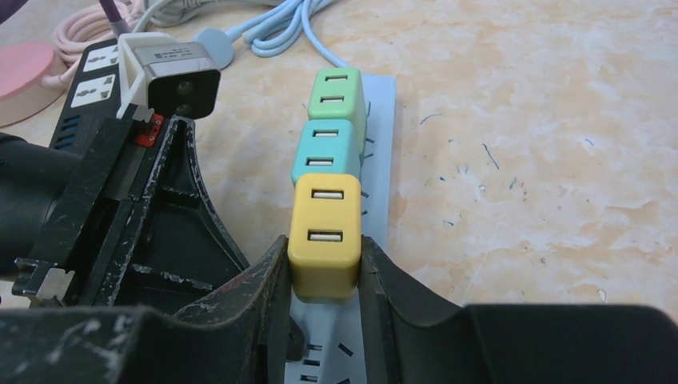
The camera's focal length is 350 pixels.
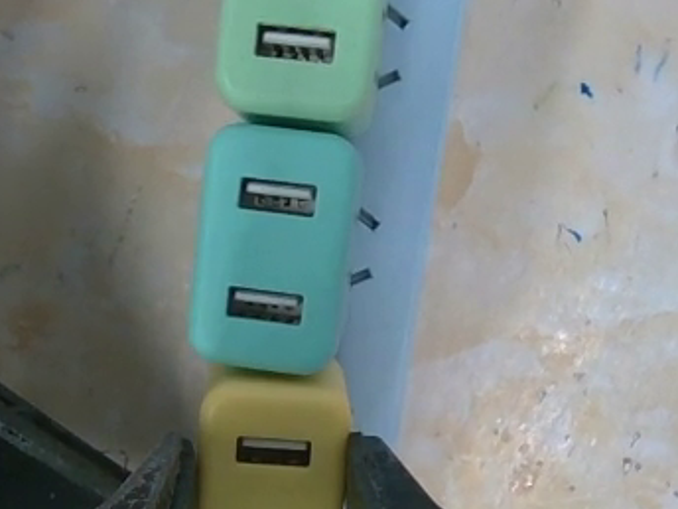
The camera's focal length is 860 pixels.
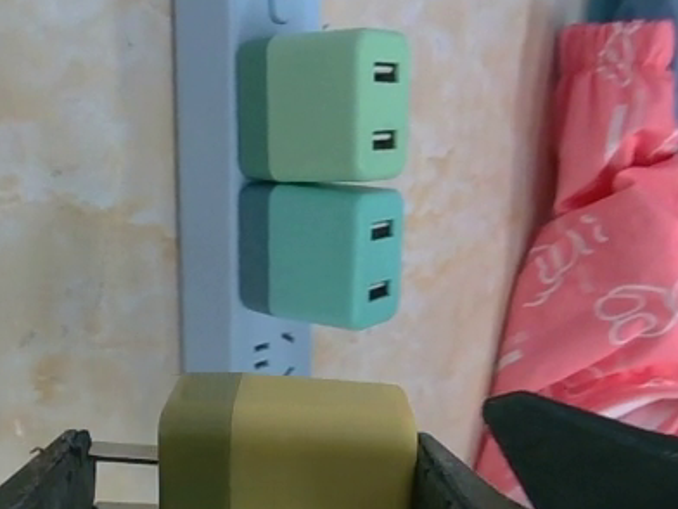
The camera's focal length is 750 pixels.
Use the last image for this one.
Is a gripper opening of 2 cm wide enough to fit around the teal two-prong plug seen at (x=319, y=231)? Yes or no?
no
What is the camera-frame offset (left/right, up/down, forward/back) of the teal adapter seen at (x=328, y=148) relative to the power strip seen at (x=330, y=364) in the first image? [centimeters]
left by 0.1, up by 9.5 and forward by 1.0
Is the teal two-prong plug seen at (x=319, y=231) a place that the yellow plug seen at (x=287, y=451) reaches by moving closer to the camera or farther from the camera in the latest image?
farther
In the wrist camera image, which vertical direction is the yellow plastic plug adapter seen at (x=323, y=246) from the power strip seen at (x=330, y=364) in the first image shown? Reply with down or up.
up
